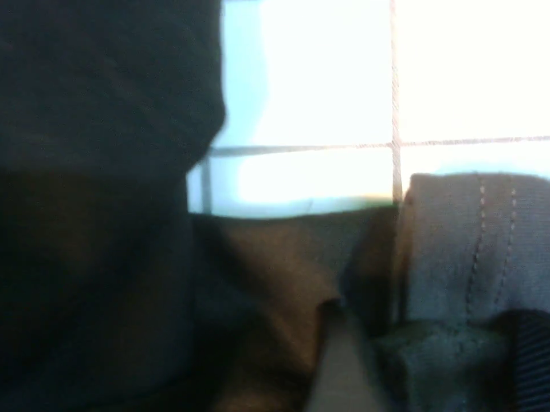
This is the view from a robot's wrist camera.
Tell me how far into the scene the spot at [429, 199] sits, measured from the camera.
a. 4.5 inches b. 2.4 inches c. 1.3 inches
a. 4.5 inches

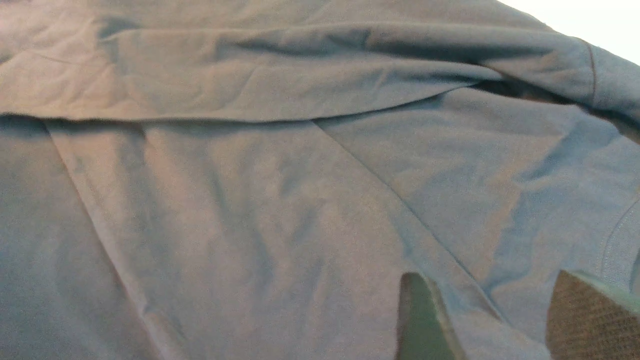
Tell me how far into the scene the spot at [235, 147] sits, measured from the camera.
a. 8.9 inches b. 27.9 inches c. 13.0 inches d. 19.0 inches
c. 13.0 inches

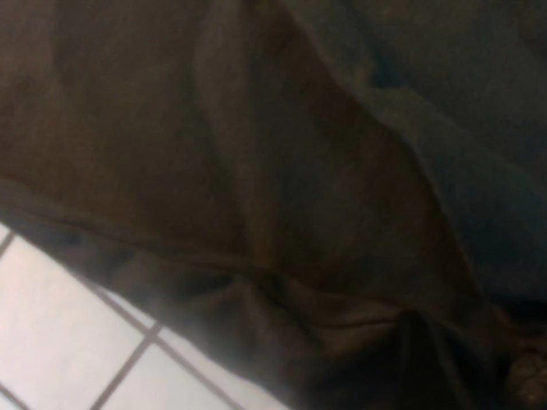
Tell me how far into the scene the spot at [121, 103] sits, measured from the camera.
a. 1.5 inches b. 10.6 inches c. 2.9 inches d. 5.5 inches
d. 5.5 inches

